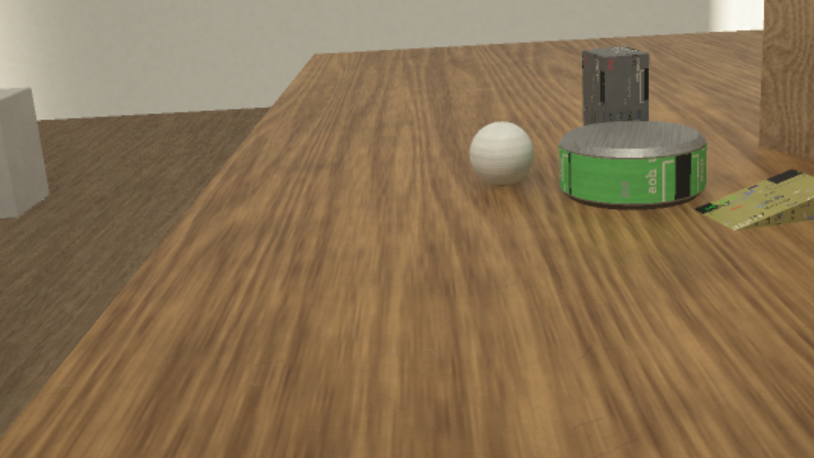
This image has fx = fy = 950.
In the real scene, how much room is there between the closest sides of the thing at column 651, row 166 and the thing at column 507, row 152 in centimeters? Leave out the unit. 1.9
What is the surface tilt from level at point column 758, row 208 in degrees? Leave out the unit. 15
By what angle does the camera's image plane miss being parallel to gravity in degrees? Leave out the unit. 17
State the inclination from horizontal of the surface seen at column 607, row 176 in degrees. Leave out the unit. 90
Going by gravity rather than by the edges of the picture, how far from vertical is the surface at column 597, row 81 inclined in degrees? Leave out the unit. 0
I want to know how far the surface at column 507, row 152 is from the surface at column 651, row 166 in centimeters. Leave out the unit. 9.2
